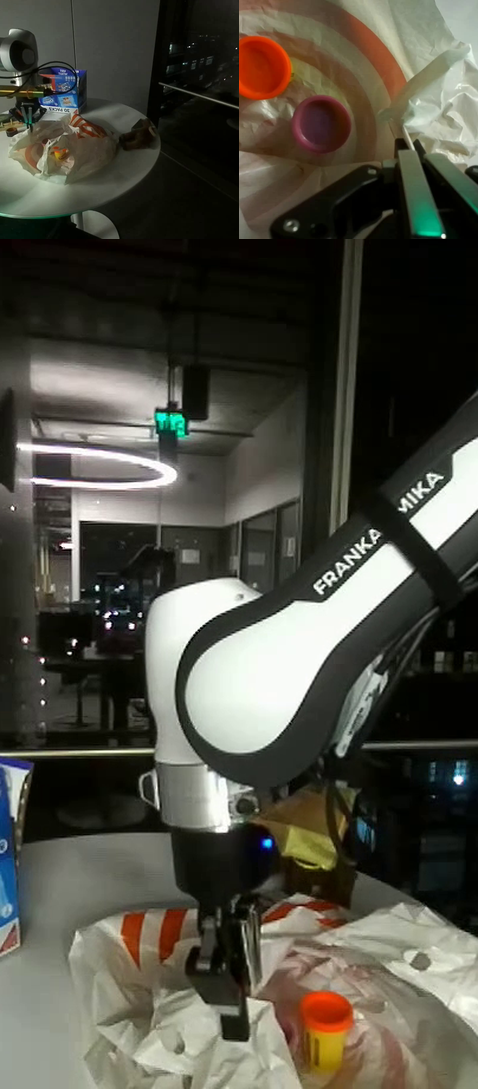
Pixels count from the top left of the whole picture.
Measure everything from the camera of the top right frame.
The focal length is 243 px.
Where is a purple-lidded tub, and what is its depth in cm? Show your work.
Location: (321, 124)
Edge pixels: (297, 106), (345, 142)
Size in pixels = √((345 − 297)² + (142 − 106)²) = 60 px
True size ≈ 5.3 cm
Depth = focal length × true size / size in pixels = 243 × 5.3 / 60 = 21.5 cm
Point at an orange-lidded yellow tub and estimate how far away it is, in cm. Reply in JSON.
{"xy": [258, 68], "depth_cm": 20.3}
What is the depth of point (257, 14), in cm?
23.8
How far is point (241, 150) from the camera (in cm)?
26.1
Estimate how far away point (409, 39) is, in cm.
24.9
